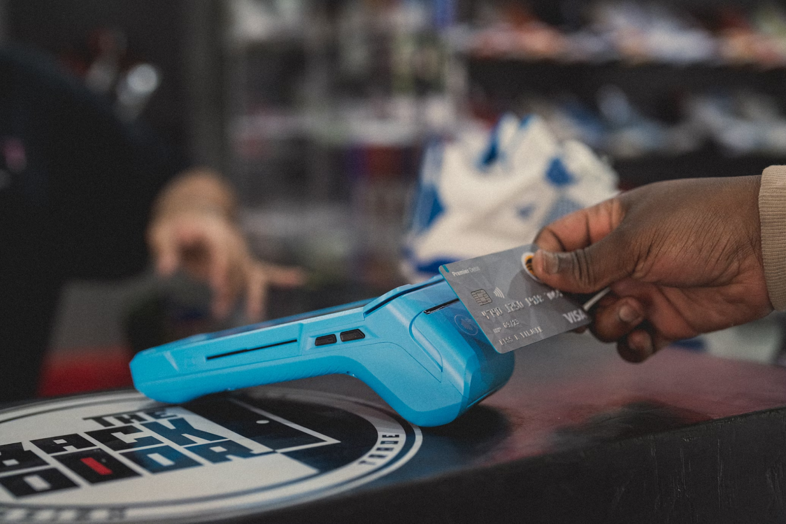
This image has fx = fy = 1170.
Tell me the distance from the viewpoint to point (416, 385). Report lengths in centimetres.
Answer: approx. 55.2 cm
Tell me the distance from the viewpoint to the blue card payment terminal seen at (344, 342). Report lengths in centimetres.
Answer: approx. 56.6 cm
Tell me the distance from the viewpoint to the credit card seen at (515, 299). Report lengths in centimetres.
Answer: approx. 58.1 cm
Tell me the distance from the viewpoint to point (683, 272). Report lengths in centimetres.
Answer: approx. 65.9 cm
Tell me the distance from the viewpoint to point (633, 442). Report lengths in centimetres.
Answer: approx. 53.2 cm
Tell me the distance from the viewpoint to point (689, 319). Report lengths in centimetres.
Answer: approx. 69.1 cm
